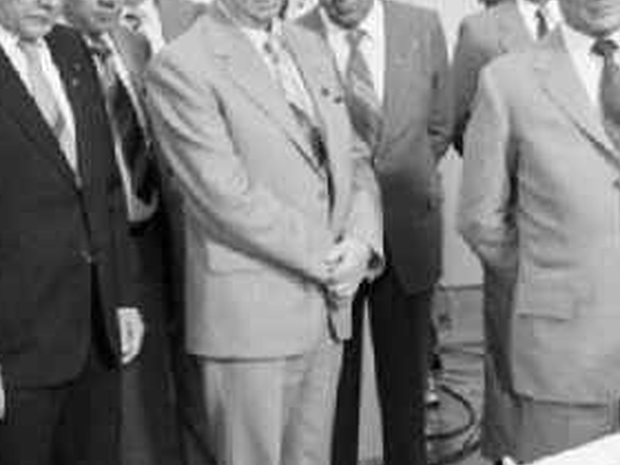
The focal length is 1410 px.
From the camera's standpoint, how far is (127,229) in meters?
3.27

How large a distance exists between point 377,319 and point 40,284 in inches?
49.9

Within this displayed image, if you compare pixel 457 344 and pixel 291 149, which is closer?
pixel 291 149

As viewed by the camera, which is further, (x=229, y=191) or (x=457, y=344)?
(x=457, y=344)

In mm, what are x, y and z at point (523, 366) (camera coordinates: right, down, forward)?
(424, 265, 2773)

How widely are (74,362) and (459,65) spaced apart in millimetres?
2026

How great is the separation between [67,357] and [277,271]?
0.48m

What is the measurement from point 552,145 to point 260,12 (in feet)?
2.40

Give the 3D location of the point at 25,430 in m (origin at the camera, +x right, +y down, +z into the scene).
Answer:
(-0.58, 0.41, 2.91)

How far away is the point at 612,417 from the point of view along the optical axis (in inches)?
109

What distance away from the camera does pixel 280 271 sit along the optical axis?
3.08m

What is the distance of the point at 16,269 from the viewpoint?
2.88 m

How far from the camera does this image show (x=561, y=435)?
2758 millimetres

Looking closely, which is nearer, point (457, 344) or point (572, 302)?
point (572, 302)

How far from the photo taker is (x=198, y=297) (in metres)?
3.12

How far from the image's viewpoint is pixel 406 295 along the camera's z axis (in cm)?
390

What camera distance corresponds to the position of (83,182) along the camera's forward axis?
117 inches

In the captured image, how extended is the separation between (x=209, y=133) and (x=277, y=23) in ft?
1.08

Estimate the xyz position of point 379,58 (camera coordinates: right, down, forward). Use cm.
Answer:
(19, -47, 384)

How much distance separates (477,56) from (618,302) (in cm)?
192

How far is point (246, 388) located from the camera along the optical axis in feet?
10.1
